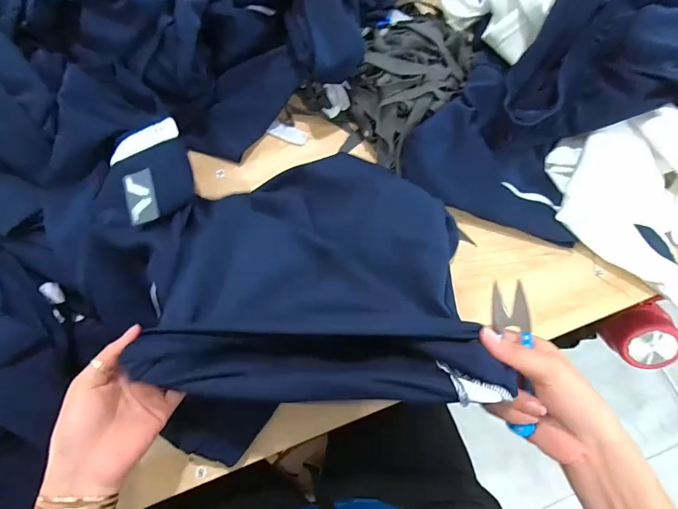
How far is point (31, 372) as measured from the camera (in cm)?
33.8

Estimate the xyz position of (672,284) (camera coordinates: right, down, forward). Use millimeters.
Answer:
(369, 33, 399)

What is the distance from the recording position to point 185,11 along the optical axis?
41.3 centimetres

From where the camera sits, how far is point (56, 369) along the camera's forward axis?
1.167 ft

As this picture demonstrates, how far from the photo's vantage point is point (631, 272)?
418 mm

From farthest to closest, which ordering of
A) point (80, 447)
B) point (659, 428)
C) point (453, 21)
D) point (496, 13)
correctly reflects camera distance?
point (659, 428) > point (453, 21) > point (496, 13) > point (80, 447)

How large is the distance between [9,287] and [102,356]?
0.16 metres

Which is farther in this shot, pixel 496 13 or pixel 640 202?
pixel 496 13

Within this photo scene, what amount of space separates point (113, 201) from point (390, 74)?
0.35 metres

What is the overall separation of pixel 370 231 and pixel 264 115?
248 millimetres

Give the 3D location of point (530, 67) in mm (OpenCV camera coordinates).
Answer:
(229, -223, 430)

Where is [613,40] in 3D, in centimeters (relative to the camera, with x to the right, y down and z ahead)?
(29.7, -23.1, 38.9)

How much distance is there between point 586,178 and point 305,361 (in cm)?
38.4

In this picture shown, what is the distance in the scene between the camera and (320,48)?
1.430ft

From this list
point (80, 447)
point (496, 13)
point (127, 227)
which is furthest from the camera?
point (496, 13)

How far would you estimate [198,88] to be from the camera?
45.3cm

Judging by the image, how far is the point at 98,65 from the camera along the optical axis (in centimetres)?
40.2

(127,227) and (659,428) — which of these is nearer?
(127,227)

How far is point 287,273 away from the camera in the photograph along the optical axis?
35.1 centimetres

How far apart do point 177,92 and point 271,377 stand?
352 mm

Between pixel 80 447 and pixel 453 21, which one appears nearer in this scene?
pixel 80 447

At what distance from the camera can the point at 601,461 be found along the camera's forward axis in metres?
0.25

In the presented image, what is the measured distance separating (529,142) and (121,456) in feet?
1.70
